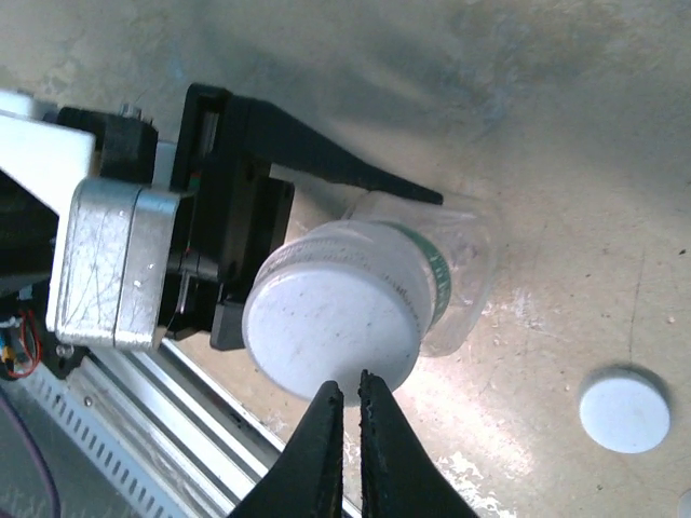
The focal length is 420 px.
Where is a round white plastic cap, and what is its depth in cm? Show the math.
Position in the image: (624, 412)
Endpoints: (594, 440), (656, 389)
Apparent size = √((656 − 594)² + (440 − 389)²) = 80 px
True size ≈ 3.9 cm
Depth = focal length × true size ÷ apparent size = 420 × 3.9 ÷ 80 = 20.5 cm
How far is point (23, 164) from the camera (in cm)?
10.0
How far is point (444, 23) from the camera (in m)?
0.23
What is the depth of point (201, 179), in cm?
15.8
